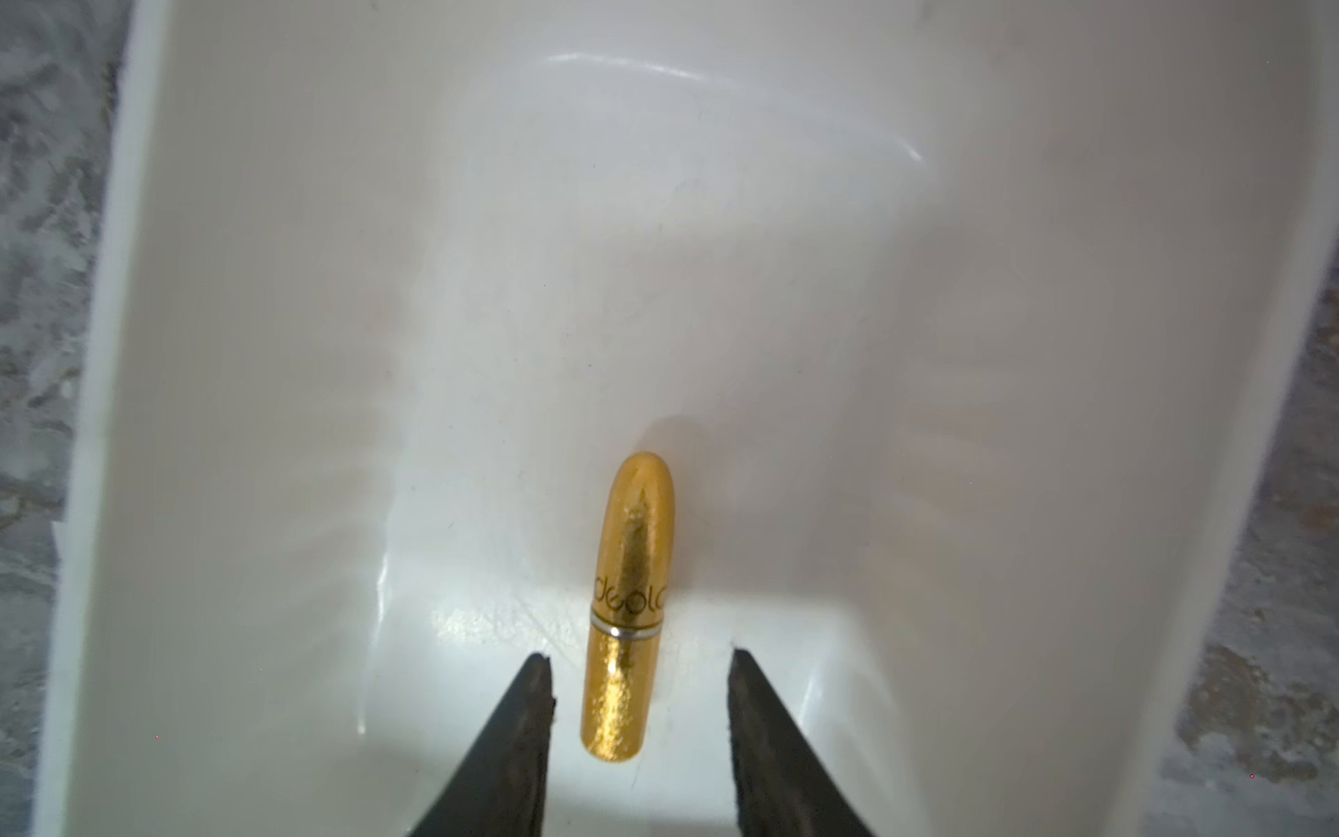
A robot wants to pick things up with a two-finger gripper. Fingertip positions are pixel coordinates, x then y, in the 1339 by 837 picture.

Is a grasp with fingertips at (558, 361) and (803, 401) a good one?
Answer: No

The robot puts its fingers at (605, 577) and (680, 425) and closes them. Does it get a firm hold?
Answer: No

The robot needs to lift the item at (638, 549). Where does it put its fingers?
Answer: [[557, 578], [704, 601]]

